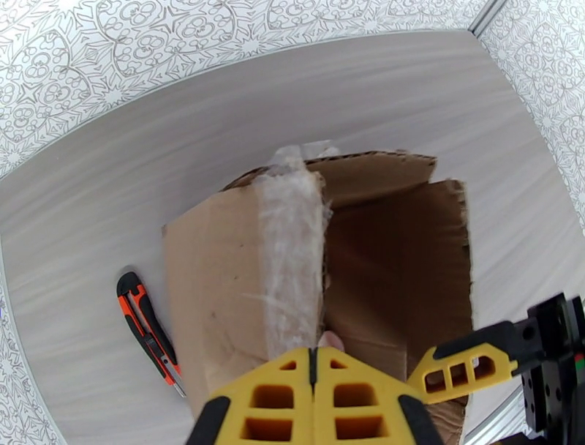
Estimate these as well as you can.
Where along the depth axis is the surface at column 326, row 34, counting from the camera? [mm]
497 mm
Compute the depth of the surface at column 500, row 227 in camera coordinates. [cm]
43.7 cm
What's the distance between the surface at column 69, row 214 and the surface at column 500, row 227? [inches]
26.5 in
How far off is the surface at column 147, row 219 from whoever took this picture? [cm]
35.7 cm
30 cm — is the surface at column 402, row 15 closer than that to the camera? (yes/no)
no
